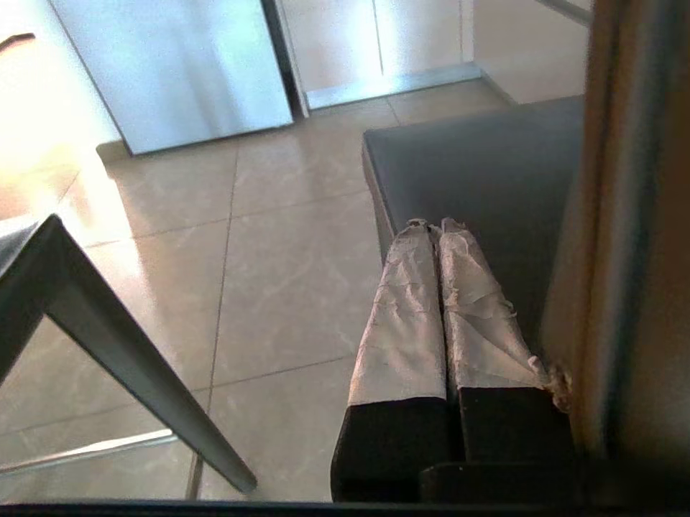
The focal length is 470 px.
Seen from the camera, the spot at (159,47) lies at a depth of one hundred fifty-eight centimetres.
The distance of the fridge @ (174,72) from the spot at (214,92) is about fourteen centimetres.
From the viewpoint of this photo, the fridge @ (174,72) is one hundred sixty-four centimetres away.
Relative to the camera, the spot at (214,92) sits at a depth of one hundred sixty-nine centimetres.
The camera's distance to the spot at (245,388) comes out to ninety-six centimetres.
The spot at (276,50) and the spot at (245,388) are one hundred twenty-one centimetres apart.
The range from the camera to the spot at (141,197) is one hundred sixty centimetres.
